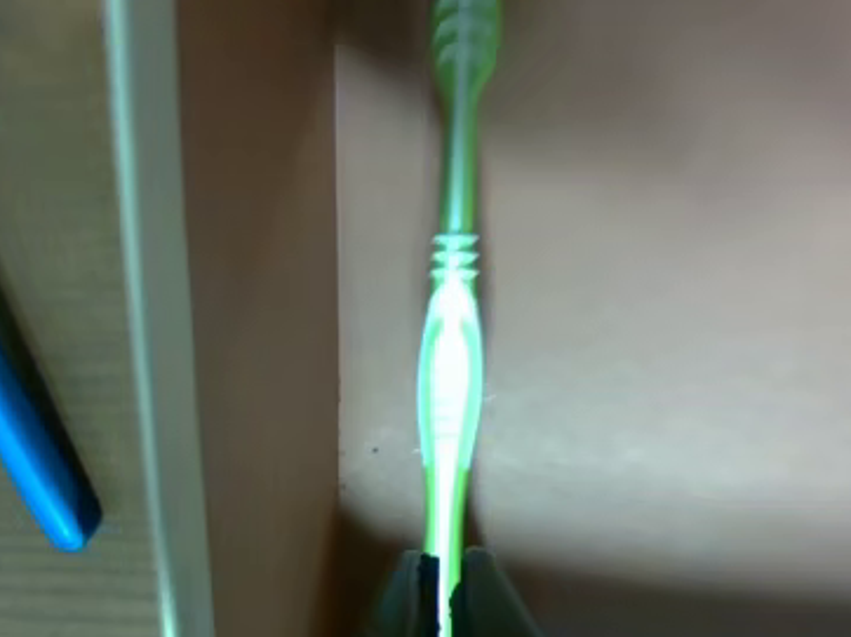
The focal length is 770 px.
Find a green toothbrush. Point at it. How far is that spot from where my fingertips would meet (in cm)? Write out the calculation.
Where the fingertips would meet: at (419, 588), depth ≈ 9.5 cm
Green toothbrush: at (464, 10), depth ≈ 14.8 cm
Forward = object depth - fingertip depth = 14.8 - 9.5 = 5.3 cm
Right of the fingertips ≈ 0.8 cm
Down from the fingertips ≈ -9.3 cm
Straight-line distance = √(forward² + right² + down²) = √(5.3² + 0.8² + (-9.3)²) = 10.7 cm
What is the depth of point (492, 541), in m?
0.19
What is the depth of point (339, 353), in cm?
17.7
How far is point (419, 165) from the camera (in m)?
0.16
